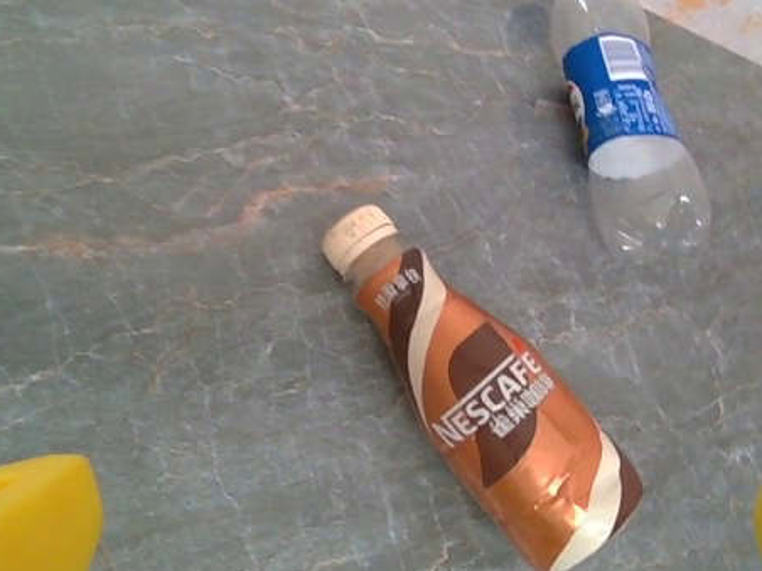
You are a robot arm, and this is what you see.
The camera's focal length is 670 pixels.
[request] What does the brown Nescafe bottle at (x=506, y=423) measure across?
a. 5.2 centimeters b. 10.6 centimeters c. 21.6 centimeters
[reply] a
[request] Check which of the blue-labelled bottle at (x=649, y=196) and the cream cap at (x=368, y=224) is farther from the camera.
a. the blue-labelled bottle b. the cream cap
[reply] a
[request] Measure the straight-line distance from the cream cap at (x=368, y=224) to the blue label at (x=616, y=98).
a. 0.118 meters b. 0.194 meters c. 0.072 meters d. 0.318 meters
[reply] b
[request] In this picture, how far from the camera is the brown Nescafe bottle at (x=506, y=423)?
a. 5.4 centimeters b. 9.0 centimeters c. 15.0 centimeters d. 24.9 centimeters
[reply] d
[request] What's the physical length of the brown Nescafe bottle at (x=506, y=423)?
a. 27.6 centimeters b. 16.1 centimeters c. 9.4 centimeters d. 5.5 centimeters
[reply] b
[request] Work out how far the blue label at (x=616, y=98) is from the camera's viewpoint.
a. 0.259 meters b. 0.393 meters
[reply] b
